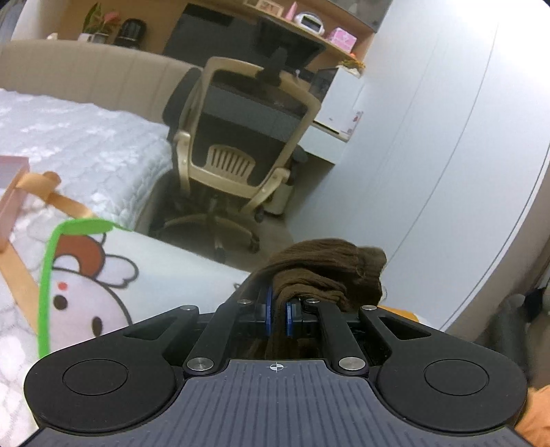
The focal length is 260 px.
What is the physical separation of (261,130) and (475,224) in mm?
883

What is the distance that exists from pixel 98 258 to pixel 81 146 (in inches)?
20.79

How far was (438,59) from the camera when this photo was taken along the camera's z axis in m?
0.861

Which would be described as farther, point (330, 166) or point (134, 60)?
point (330, 166)

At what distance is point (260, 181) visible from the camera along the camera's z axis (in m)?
1.098

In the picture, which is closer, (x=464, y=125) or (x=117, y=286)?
(x=117, y=286)

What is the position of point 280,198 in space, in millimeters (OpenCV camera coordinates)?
(18, -232, 1968)

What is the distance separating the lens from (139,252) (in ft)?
1.056

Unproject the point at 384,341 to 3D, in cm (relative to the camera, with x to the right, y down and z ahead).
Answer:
(3.3, 3.4, 6.9)

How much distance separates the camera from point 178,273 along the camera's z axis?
328 millimetres

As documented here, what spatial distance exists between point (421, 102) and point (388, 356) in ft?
4.191

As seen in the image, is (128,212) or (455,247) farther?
(455,247)

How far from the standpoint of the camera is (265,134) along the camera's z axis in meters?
1.010

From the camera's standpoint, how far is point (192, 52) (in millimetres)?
1248

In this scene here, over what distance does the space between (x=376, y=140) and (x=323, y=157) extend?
14.49 inches

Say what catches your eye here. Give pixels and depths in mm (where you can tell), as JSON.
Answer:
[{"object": "brown sweater", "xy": [323, 275]}, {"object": "cartoon mat", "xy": [103, 275], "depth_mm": 261}]

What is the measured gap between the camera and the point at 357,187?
132.1cm

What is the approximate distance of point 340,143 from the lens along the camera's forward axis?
147.7 cm
